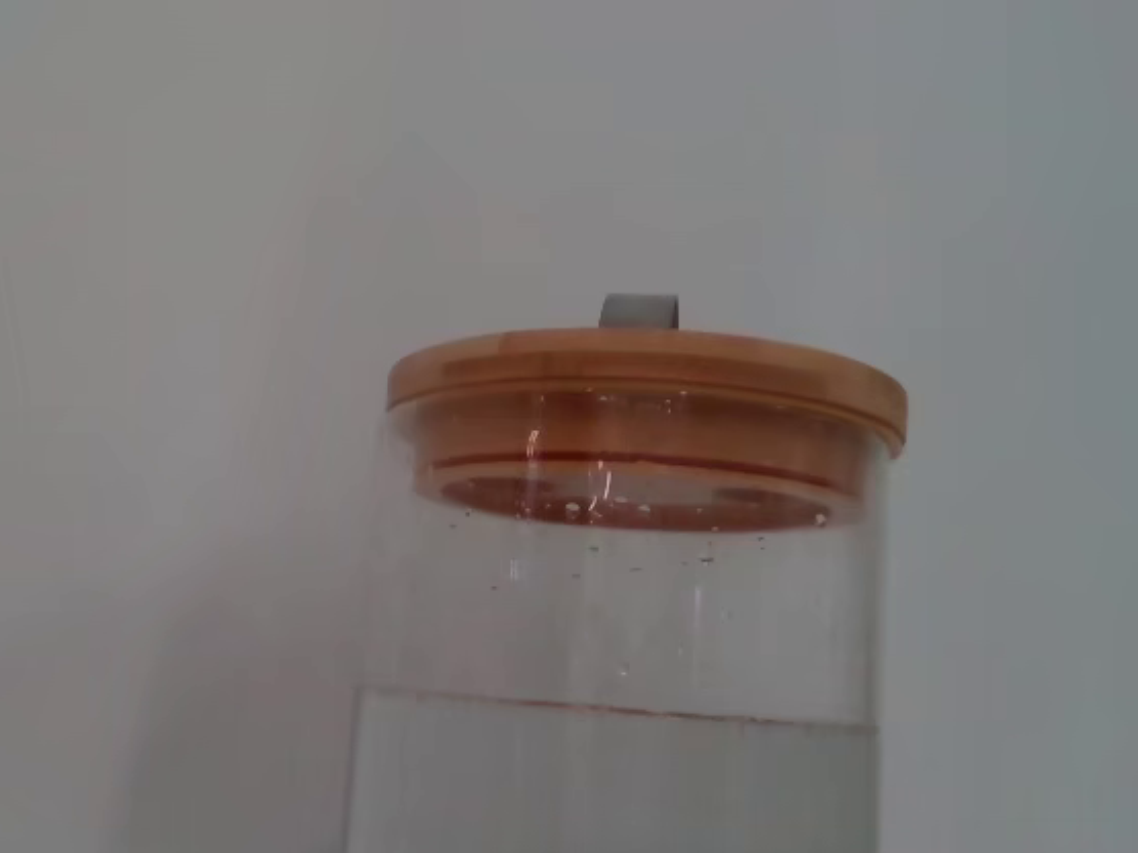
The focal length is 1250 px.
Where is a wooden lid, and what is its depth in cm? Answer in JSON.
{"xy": [694, 363], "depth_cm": 29.4}
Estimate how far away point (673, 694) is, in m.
0.294
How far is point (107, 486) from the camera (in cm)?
42.4
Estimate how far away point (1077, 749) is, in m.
0.478
